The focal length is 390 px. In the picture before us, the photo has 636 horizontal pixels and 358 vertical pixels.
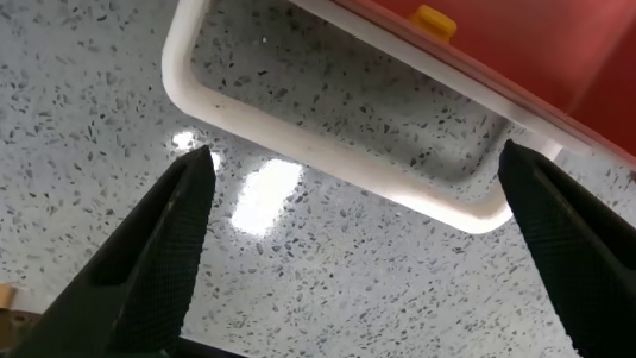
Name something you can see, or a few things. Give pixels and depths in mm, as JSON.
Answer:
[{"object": "drawer", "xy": [526, 32], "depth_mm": 166}]

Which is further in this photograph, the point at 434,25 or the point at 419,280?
the point at 419,280

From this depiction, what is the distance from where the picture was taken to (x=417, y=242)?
0.200m

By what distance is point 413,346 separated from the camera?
22.6 centimetres

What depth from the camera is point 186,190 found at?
9.7 cm

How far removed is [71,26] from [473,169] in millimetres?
183

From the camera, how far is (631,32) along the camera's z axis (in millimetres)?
163

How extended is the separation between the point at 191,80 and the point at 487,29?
0.411 ft

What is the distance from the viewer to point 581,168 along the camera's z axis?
195mm

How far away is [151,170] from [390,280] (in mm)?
131

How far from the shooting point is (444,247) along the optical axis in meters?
0.203

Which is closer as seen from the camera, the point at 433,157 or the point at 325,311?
the point at 433,157

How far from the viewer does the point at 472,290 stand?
216 mm

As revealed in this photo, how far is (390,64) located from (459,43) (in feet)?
0.103

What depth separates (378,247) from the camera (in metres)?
0.198

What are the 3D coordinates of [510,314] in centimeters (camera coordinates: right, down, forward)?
(11.5, 8.1, 22.6)

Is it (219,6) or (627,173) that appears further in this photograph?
(627,173)

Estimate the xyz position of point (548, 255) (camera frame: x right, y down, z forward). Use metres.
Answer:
(0.058, 0.019, 0.095)
